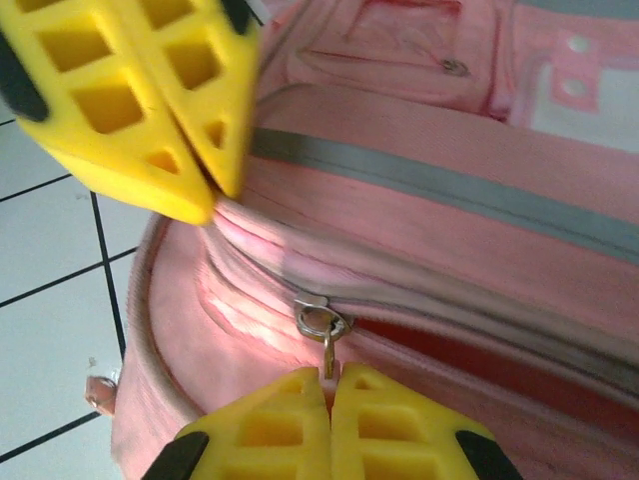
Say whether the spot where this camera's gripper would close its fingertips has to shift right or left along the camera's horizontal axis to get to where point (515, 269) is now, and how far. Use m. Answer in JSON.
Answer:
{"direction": "right", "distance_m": 0.051}

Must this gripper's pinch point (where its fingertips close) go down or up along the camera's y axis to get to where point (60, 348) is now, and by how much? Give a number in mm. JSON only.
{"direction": "down", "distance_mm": 30}

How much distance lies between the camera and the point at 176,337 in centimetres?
11.0

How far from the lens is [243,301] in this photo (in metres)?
0.101

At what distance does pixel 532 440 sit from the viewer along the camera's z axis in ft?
0.309

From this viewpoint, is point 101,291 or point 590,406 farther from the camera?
point 101,291

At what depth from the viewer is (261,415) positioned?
7.0cm

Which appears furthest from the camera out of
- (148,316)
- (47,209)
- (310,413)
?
(47,209)

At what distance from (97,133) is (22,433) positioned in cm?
22.6

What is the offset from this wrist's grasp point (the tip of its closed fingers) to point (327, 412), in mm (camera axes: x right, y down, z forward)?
(-1, -5, -24)

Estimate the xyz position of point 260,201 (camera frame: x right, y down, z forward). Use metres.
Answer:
(-0.017, -0.012, 0.114)

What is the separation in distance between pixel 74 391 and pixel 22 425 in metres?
0.030

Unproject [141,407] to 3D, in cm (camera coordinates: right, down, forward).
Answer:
(-5.3, 4.9, 11.7)

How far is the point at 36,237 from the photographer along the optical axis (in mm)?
290

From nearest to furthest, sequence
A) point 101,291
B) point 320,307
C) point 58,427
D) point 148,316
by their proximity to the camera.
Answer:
point 320,307 → point 148,316 → point 58,427 → point 101,291

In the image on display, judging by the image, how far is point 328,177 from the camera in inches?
4.61

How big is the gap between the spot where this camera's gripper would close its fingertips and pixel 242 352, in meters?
0.026

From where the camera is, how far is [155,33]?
80 mm

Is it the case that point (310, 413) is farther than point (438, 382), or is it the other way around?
point (438, 382)

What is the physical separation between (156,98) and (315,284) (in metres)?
0.052

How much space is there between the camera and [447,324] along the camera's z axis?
90 millimetres

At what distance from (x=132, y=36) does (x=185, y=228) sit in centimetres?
6.3

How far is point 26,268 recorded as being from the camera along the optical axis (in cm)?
27.6

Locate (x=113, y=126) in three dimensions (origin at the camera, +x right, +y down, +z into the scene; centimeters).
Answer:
(-4.6, -2.6, 8.7)

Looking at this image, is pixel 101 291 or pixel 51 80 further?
pixel 101 291

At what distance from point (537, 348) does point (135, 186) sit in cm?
9.8

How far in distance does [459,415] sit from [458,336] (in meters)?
0.025
